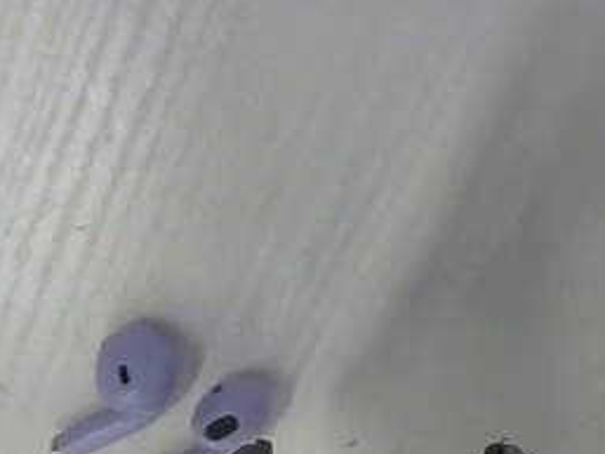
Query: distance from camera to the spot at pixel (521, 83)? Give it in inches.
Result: Roughly 6.4 in from the viewpoint.
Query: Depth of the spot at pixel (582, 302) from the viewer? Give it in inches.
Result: That's 6.6 in.
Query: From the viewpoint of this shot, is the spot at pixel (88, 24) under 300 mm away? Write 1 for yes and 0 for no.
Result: 1
